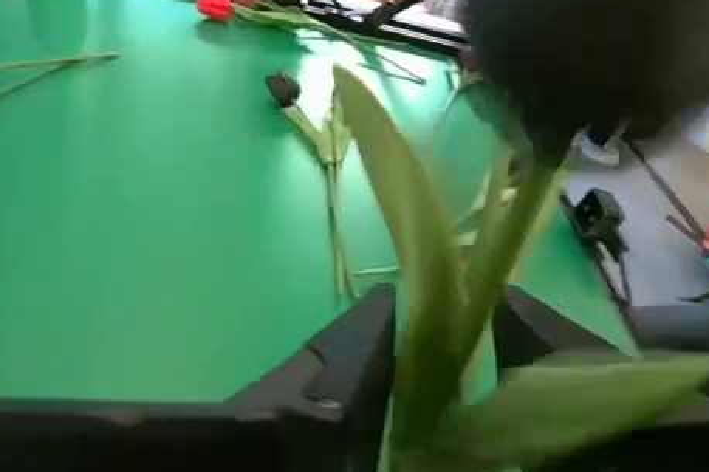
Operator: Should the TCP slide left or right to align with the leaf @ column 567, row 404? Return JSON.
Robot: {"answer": "right"}
